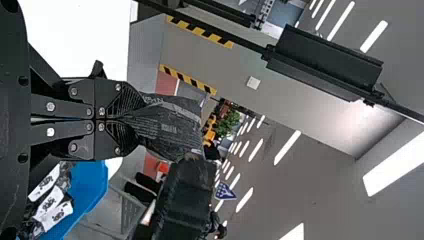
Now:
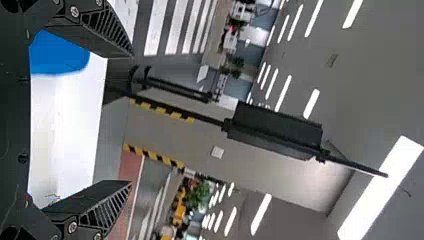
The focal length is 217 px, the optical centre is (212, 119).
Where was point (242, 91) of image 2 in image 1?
[289, 19]
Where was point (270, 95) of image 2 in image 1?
[322, 25]
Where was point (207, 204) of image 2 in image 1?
[235, 132]
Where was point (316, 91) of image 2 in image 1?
[383, 23]
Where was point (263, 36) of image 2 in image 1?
out of view
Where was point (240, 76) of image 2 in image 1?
[289, 1]
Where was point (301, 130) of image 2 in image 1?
[355, 66]
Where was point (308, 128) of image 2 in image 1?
[365, 65]
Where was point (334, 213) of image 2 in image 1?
[365, 158]
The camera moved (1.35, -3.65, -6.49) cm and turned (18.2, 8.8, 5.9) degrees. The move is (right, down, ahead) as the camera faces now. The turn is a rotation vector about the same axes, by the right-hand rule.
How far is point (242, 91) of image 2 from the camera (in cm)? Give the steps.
In image 1: (289, 19)
Lens distortion: small
With the camera's turn undone = (289, 19) rotated by (-18.2, -8.8, -5.9) degrees = (242, 91)
Disparity in x = 242 − 242 = 0 px, too small to triangulate
Depth by eye ≈ 1311.8 cm
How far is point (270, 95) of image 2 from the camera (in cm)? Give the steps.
In image 1: (322, 25)
Lens distortion: small
With the camera's turn undone = (322, 25) rotated by (-18.2, -8.8, -5.9) degrees = (270, 95)
Disparity in x = 270 − 270 = 0 px, too small to triangulate
Depth by eye ≈ 786.9 cm
